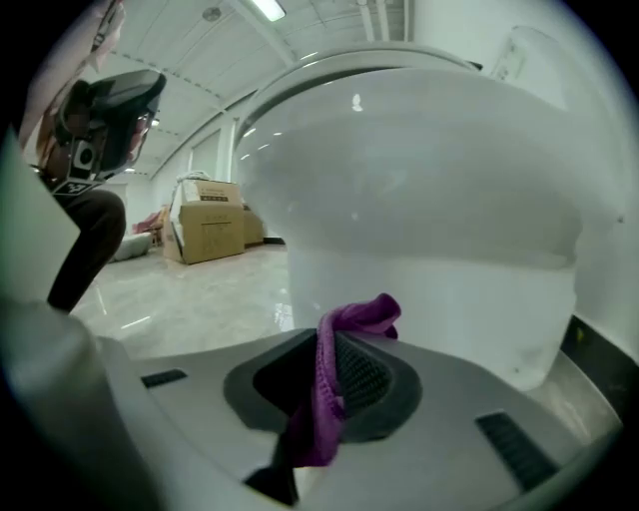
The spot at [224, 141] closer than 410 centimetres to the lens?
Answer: yes
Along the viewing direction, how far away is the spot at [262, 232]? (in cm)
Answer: About 186.0 centimetres from the camera.
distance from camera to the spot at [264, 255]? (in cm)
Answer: 128.5 centimetres, roughly.
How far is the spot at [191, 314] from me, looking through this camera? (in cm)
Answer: It's about 36.0 centimetres away.
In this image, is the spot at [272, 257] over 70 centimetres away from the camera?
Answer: yes
